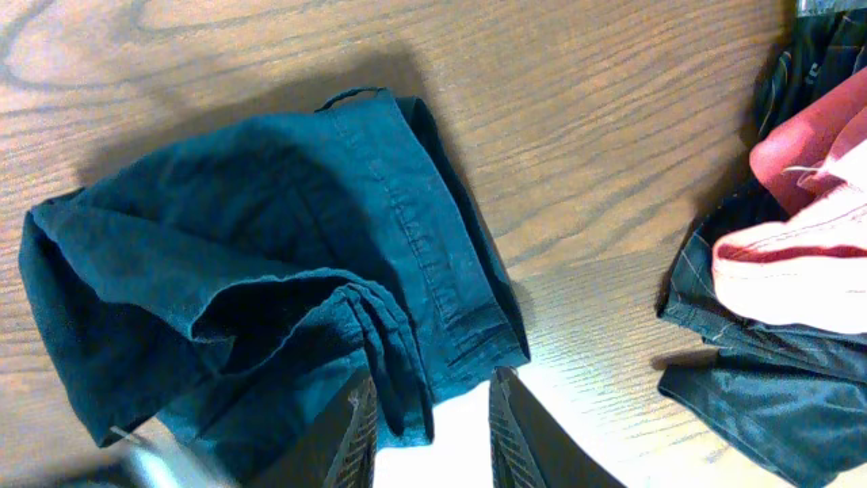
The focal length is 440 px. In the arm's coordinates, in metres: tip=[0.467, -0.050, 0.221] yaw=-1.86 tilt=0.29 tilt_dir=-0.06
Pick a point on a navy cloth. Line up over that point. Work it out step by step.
Navy cloth: pixel (323, 191)
Where the gripper would land: (451, 248)
Error right in the picture ≈ -0.085 m
Error up in the picture ≈ 0.037 m
Picture right, in the arm's axes = (cos(yaw), sin(yaw)) = (cos(-1.86), sin(-1.86)) = (-0.285, -0.958)
Picture up, in the arm's axes = (-sin(yaw), cos(yaw)) = (0.958, -0.285)
Move = error right × picture right + error up × picture up = -0.085 × (-0.285, -0.958) + 0.037 × (0.958, -0.285) = (0.060, 0.071) m
New position = tip + move = (0.467, -0.050) + (0.060, 0.071) = (0.527, 0.021) m
Distance to move = √(0.060² + 0.071²) = 0.093 m
Lined up before the move (within 0.02 m)? 0.093 ≥ 0.02, so no
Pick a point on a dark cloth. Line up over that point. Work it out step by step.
Dark cloth: pixel (778, 395)
Where the gripper would land: (451, 248)
Error right in the picture ≈ 0.237 m
Error up in the picture ≈ -0.105 m
Picture right, in the arm's axes = (cos(yaw), sin(yaw)) = (cos(-1.86), sin(-1.86)) = (-0.285, -0.958)
Picture up, in the arm's axes = (-sin(yaw), cos(yaw)) = (0.958, -0.285)
Move = error right × picture right + error up × picture up = 0.237 × (-0.285, -0.958) + (-0.105) × (0.958, -0.285) = (-0.168, -0.197) m
New position = tip + move = (0.467, -0.050) + (-0.168, -0.197) = (0.299, -0.247) m
Distance to move = √((-0.168)² + (-0.197)²) = 0.259 m
Lined up before the move (within 0.02 m)? 0.259 ≥ 0.02, so no
